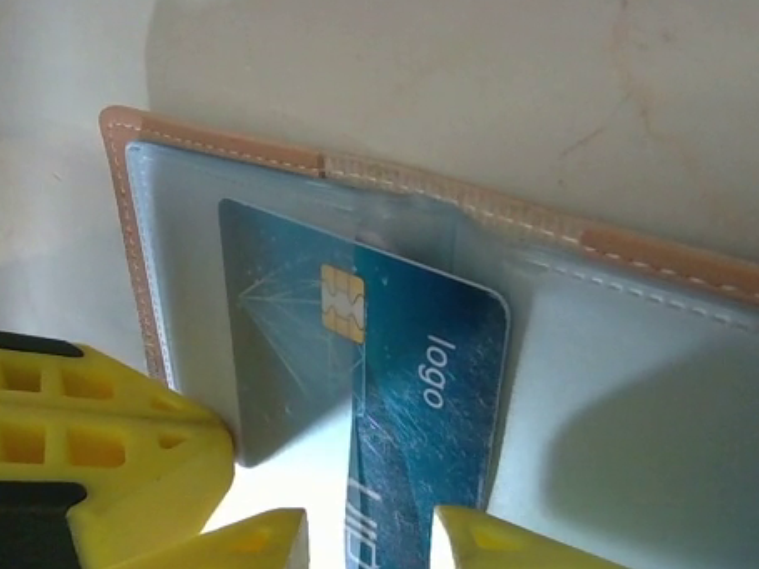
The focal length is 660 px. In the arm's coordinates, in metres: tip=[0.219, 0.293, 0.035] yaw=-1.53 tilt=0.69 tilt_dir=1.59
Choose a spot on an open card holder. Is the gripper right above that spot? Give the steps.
Open card holder: at (666, 261)
Going straight down, the gripper lands at: (435, 481)
Error right in the picture ≈ 0.026 m
Error up in the picture ≈ 0.044 m
Picture right, in the arm's axes = (cos(yaw), sin(yaw)) = (cos(-1.53), sin(-1.53)) = (0.041, -0.999)
Picture up, in the arm's axes = (-sin(yaw), cos(yaw)) = (0.999, 0.041)
Move = error right * picture right + error up * picture up = 0.026 * (0.041, -0.999) + 0.044 * (0.999, 0.041) = (0.045, -0.024) m
Goal = tip + move = (0.219, 0.293) + (0.045, -0.024) = (0.264, 0.269) m
Distance to move = sqrt(0.045^2 + (-0.024)^2) = 0.051 m
Lined up (within 0.02 m)? 0.051 >= 0.02, so no
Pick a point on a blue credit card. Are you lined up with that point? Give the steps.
Blue credit card: at (409, 404)
Going straight down, the gripper lands at: (435, 481)
Error right in the picture ≈ -0.007 m
Error up in the picture ≈ 0.012 m
Picture right, in the arm's axes = (cos(yaw), sin(yaw)) = (cos(-1.53), sin(-1.53)) = (0.041, -0.999)
Picture up, in the arm's axes = (-sin(yaw), cos(yaw)) = (0.999, 0.041)
Move = error right * picture right + error up * picture up = -0.007 * (0.041, -0.999) + 0.012 * (0.999, 0.041) = (0.012, 0.007) m
Goal = tip + move = (0.219, 0.293) + (0.012, 0.007) = (0.231, 0.300) m
Distance to move = sqrt(0.012^2 + 0.007^2) = 0.014 m
Lined up (within 0.02 m)? 0.014 < 0.02, so yes
